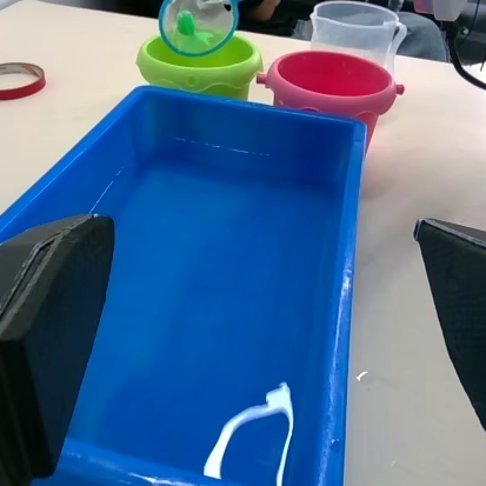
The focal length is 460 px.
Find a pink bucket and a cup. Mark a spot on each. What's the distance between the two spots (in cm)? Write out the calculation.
Pink bucket: at (330, 81), depth ≈ 48.0 cm
Cup: at (353, 28), depth ≈ 47.5 cm
Offset across the image ≈ 5.9 cm
Depth offset = 48.0 − 47.5 = 0.5 cm
Straight-line distance = √(offset across the image² + depth offset²) = √(5.9² + 0.5²) = 5.9 cm
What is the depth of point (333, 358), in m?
0.192
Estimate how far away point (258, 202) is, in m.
0.384
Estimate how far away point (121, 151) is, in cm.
37.7
